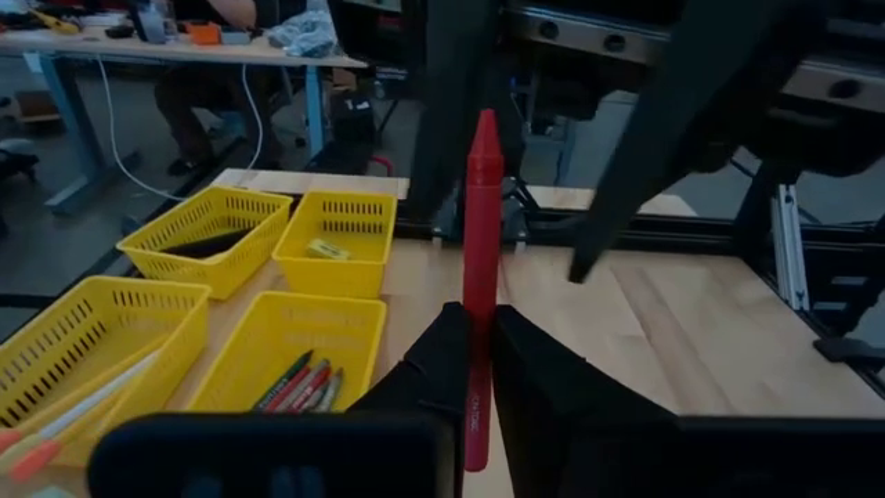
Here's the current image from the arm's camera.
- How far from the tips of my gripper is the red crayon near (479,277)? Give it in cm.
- 1.7 cm, roughly.
